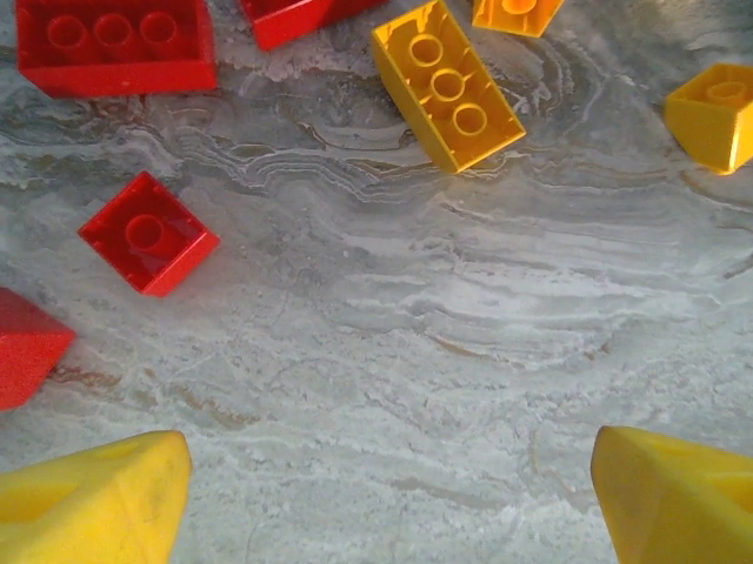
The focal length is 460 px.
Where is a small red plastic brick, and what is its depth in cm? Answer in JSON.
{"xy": [145, 232], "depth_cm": 16.2}
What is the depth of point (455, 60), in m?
0.180
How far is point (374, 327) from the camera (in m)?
0.186
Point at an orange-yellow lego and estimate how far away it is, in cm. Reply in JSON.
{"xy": [438, 81], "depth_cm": 17.9}
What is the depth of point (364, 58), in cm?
19.7
